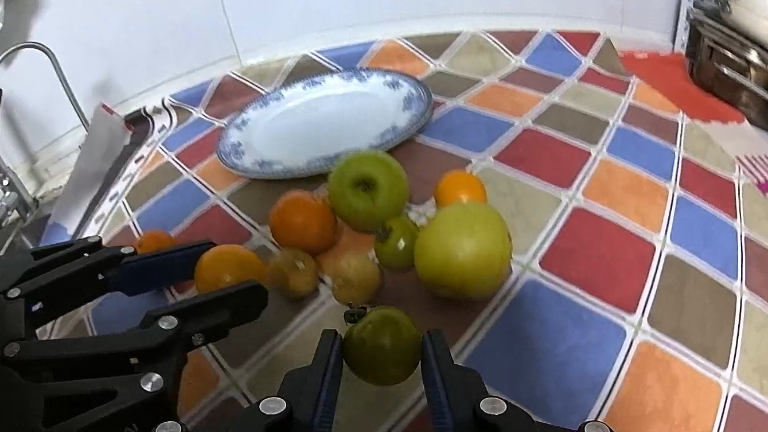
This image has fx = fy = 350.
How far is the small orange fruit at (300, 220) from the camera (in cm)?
21.0
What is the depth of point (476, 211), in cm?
16.6
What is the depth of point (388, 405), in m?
0.152
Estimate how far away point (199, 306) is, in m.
0.118
